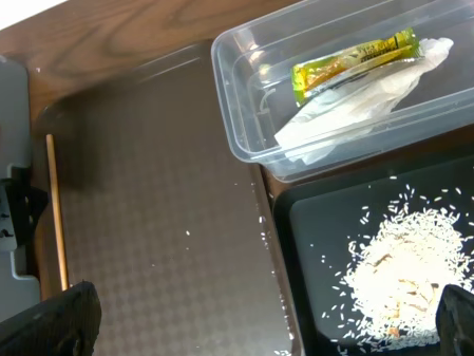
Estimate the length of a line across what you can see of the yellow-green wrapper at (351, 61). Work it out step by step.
Physical size ≈ 13.2 cm
Opposite edges: (293, 87), (414, 35)
Size in the image = √((414 - 293)² + (87 - 35)²) = 132 px
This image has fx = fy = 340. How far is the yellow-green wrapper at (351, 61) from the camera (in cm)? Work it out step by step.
Distance from the camera = focal length · physical size / size in the image = 340 · 13.2 / 132 = 34.0 cm
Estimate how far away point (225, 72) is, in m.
0.322
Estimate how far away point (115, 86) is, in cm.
46.1
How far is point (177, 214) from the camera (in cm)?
41.0
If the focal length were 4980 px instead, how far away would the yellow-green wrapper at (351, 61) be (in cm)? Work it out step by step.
Distance from the camera = focal length · physical size / size in the image = 4980 · 13.2 / 132 = 498.0 cm
